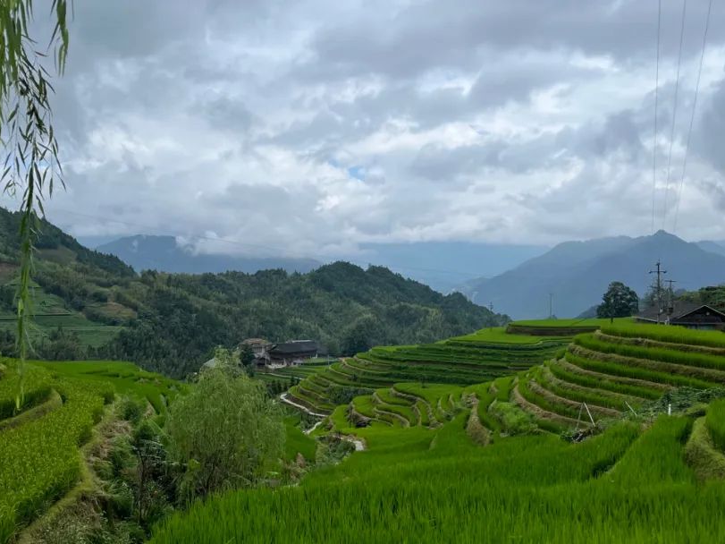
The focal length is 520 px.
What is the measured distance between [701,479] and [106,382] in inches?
942

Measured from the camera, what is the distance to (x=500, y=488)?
7038mm

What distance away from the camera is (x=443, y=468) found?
925 cm

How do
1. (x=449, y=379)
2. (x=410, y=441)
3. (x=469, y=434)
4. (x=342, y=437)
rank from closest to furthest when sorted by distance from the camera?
(x=469, y=434), (x=410, y=441), (x=342, y=437), (x=449, y=379)

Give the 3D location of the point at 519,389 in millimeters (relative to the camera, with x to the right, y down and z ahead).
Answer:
(8949, 6681, 29463)

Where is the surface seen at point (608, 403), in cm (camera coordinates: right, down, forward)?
(1061, 569, 2232)

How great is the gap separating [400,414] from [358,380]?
29078 mm

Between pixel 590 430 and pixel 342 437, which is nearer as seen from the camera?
pixel 590 430

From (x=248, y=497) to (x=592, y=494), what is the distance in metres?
4.22

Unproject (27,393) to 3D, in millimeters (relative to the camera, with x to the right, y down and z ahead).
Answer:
(-10128, 3660, 15835)

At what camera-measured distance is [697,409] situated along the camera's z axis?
12.2m

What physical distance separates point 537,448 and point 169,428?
11533 millimetres

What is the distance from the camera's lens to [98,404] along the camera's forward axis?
687 inches

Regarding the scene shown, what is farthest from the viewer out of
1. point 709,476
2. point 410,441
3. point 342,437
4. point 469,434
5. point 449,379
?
point 449,379

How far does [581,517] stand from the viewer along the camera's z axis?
5455 millimetres

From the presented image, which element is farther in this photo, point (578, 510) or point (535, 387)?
point (535, 387)

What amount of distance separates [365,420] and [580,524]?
4869 centimetres

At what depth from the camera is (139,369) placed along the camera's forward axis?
1748 inches

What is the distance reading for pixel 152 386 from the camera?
3042cm

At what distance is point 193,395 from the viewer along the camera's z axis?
54.5ft

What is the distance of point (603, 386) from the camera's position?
80.3ft

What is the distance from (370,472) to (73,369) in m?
32.4

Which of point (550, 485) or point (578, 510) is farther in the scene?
point (550, 485)
